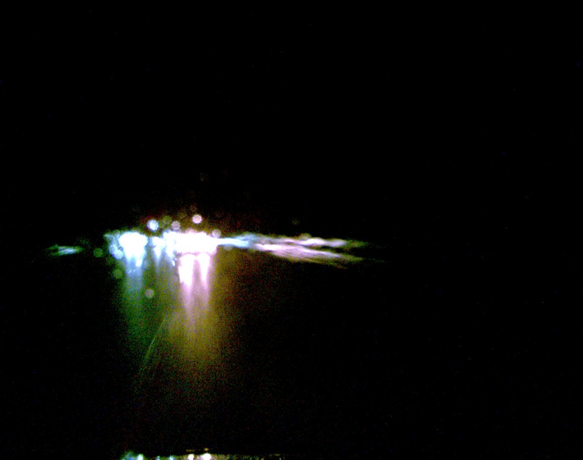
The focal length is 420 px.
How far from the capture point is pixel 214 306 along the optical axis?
30.6 ft

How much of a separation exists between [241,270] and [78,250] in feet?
75.5

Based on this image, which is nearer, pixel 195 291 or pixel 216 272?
pixel 195 291

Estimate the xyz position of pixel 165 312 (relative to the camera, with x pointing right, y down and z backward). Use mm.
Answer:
(-2689, 1784, -8813)

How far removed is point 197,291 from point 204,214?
5902 centimetres

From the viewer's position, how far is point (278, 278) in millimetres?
14226

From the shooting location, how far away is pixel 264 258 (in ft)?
72.2

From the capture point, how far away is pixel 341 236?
84.7ft

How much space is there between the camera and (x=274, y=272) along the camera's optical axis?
15957 millimetres

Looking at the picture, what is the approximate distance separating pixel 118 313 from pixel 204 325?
238 cm

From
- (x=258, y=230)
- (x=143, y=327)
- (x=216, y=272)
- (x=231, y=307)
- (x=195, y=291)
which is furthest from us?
(x=258, y=230)

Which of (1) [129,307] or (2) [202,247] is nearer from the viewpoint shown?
(1) [129,307]

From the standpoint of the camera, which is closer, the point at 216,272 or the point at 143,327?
the point at 143,327

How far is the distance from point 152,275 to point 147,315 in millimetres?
8475

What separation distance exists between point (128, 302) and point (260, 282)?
174 inches

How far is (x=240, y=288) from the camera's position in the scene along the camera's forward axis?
12136 millimetres

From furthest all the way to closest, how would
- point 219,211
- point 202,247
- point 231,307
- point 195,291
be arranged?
point 219,211, point 202,247, point 195,291, point 231,307

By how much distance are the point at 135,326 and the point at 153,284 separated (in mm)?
6487

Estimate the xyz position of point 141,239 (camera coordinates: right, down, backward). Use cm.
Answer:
(-1995, 126, -5436)

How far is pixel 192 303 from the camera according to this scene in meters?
9.88

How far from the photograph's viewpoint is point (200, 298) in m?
10.3

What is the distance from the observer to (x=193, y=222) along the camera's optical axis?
71120 millimetres

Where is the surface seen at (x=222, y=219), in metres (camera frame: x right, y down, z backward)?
(-9.96, -1.53, -61.40)
